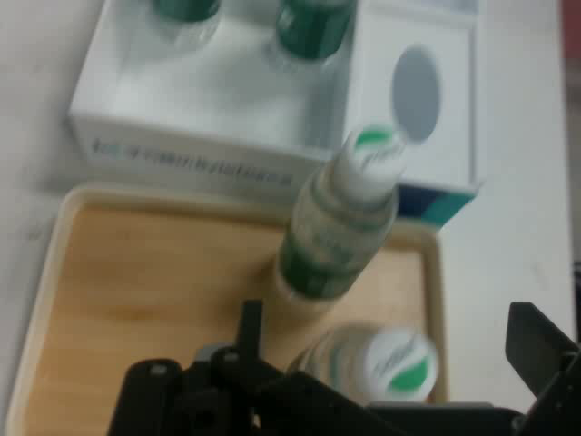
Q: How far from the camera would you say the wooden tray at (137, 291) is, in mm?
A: 412
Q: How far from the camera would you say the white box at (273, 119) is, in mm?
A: 486
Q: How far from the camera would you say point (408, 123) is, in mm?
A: 434
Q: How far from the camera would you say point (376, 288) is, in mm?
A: 442
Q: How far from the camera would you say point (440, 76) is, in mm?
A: 457
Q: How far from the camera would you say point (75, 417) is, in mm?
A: 373
